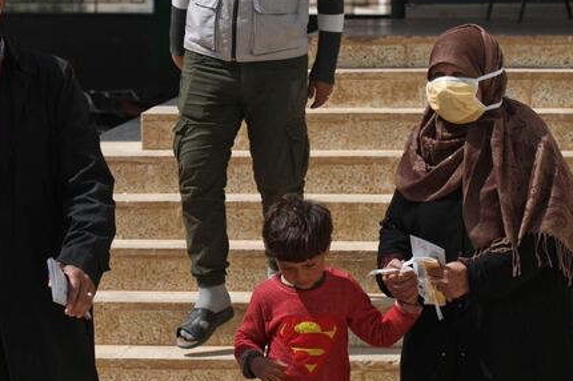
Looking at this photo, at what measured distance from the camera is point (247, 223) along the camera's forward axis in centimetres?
746

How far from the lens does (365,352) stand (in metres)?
6.63

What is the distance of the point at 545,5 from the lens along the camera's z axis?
13874 mm

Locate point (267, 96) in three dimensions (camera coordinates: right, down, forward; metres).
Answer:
(-0.07, -0.34, 6.39)

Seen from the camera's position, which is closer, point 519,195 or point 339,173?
point 519,195

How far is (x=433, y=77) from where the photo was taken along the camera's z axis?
14.5 ft

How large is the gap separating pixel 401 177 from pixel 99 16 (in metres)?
14.8

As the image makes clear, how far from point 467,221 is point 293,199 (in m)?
0.48

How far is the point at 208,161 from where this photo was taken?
6.41 metres

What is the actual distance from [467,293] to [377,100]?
166 inches

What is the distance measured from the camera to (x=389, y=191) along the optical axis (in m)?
7.71

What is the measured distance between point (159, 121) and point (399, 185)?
145 inches

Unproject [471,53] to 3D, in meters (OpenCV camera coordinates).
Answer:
(0.46, -0.34, 4.39)

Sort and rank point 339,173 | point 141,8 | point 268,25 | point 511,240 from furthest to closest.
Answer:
point 141,8
point 339,173
point 268,25
point 511,240

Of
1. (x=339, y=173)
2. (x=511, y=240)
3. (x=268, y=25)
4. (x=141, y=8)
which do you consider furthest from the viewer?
(x=141, y=8)

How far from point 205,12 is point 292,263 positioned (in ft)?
6.61

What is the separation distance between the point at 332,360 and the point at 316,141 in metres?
3.59

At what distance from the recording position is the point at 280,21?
6.36m

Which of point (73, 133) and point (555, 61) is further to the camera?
point (555, 61)

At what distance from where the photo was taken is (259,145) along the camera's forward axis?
647 cm

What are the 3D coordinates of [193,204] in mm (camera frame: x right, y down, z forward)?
(-337, 51, 6432)

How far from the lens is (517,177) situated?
4.36 meters

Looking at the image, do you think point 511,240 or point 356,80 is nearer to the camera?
point 511,240
